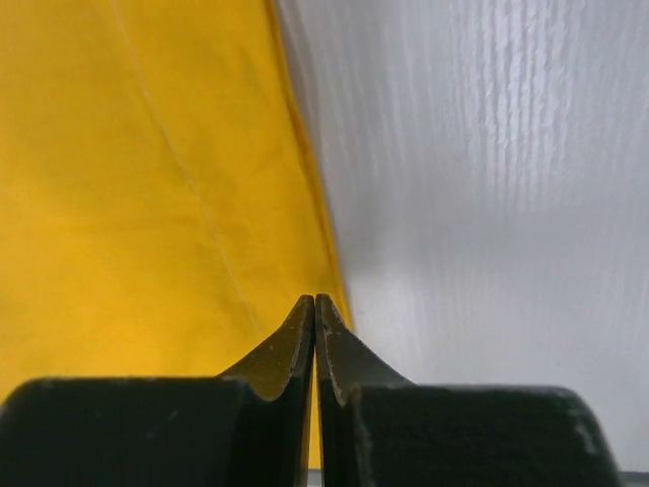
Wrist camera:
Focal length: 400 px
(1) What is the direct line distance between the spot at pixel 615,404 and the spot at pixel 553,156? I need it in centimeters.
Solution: About 13.1 cm.
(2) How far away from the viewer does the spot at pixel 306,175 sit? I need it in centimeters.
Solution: About 13.3 cm.
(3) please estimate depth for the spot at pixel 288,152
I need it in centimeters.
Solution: About 12.9 cm.
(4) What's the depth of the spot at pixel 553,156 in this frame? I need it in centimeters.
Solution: About 12.0 cm.
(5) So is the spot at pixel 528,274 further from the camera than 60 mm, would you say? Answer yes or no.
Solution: Yes.
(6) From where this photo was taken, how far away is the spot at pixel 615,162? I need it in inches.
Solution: About 4.6 in.
